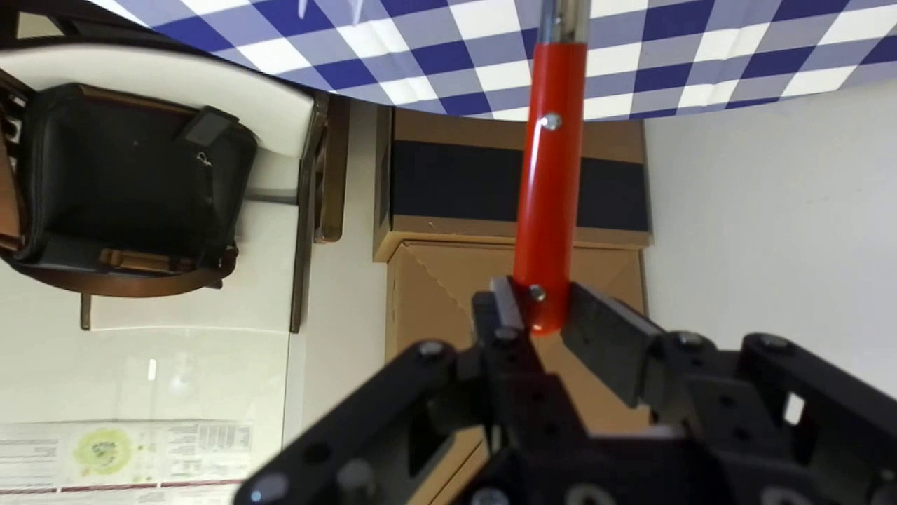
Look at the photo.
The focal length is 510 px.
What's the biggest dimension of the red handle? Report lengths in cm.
8.7 cm
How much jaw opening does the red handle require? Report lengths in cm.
1.7 cm
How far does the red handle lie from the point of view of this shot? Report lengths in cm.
15.3 cm
